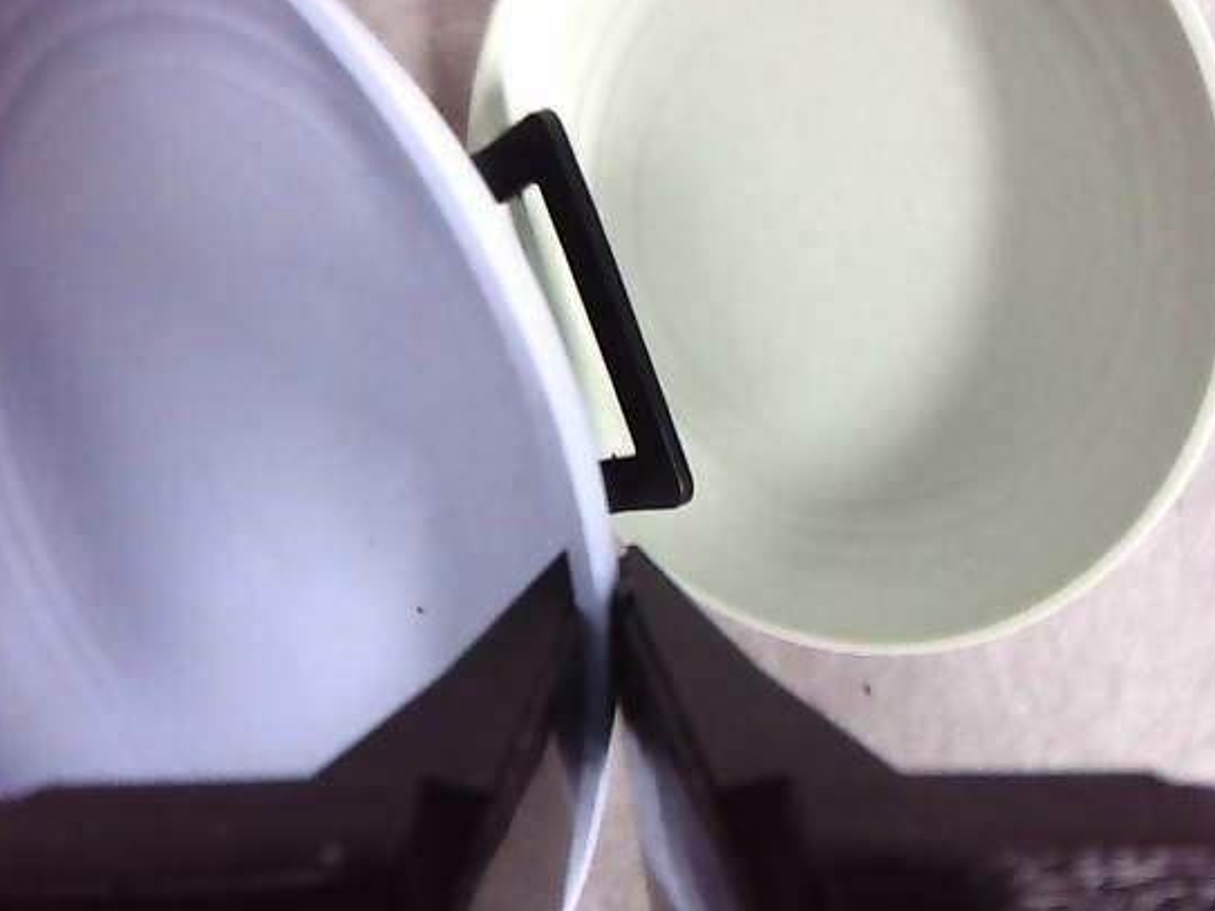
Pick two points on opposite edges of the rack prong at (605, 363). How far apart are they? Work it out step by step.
Actual size ≈ 10.7 cm
Opposite edges: (511, 125), (663, 508)
Size in the image = √((663 − 511)² + (508 − 125)²) = 412 px
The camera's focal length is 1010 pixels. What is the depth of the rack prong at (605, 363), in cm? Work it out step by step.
Distance from the camera = focal length × actual size / size in the image = 1010 × 10.7 / 412 = 26.2 cm
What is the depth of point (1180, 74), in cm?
20.0
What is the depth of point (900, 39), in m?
0.227
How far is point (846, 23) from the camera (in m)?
0.233
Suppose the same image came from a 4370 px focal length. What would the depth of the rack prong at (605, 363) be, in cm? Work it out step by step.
Distance from the camera = focal length × actual size / size in the image = 4370 × 10.7 / 412 = 113.5 cm
